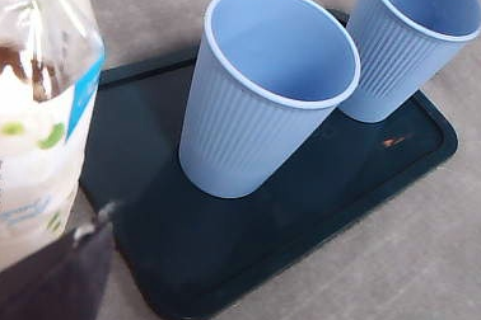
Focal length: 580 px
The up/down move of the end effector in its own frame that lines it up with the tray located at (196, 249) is 12 centimetres down.
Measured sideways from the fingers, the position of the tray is 6 centimetres to the left.
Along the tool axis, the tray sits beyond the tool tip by 16 centimetres.
